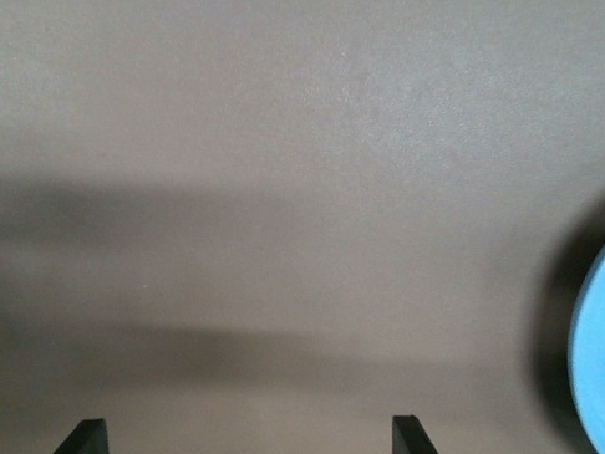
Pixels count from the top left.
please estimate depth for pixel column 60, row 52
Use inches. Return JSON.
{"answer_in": 8.9}
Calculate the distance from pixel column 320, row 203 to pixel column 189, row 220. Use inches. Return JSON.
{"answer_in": 2.6}
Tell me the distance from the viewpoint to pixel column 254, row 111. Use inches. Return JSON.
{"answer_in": 9.3}
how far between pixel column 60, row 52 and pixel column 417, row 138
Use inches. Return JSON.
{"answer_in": 6.9}
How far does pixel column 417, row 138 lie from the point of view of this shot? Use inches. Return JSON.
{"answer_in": 9.5}
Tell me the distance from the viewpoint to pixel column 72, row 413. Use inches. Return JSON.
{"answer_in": 10.0}
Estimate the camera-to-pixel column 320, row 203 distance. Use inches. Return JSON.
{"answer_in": 9.6}
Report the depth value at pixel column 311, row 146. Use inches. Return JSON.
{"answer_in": 9.4}
